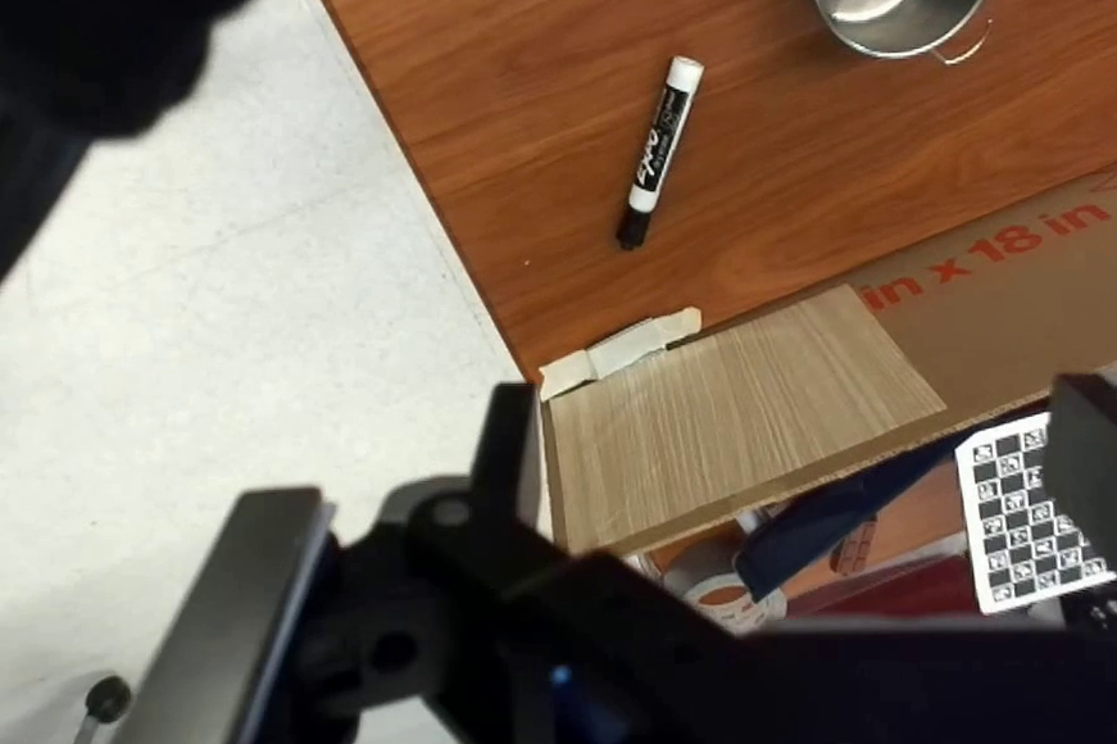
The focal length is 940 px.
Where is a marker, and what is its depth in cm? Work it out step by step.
Location: (659, 148)
Edge pixels: (627, 249), (690, 59)
Size in pixels = √((690 − 627)² + (249 − 59)²) = 200 px
True size ≈ 12.4 cm
Depth = focal length × true size ÷ size in pixels = 940 × 12.4 ÷ 200 = 58.3 cm
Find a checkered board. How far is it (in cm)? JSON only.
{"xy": [1018, 508], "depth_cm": 68.3}
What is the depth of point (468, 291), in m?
1.468
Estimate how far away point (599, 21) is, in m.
0.532
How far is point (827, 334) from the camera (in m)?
0.568
